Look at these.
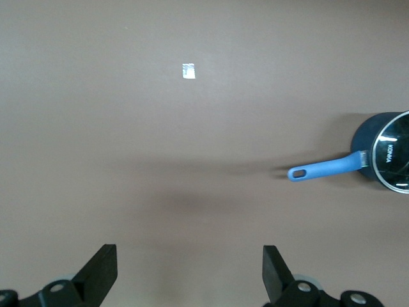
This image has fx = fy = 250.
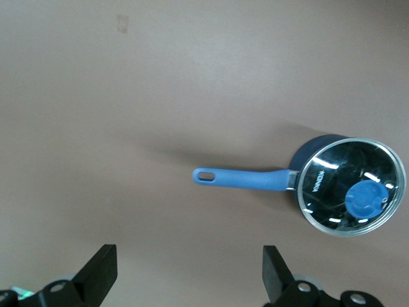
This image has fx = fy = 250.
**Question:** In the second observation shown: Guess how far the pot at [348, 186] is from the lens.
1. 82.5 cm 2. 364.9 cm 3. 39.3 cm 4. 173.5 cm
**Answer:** 3

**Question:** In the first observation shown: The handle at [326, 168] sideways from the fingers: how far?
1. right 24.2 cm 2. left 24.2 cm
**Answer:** 1

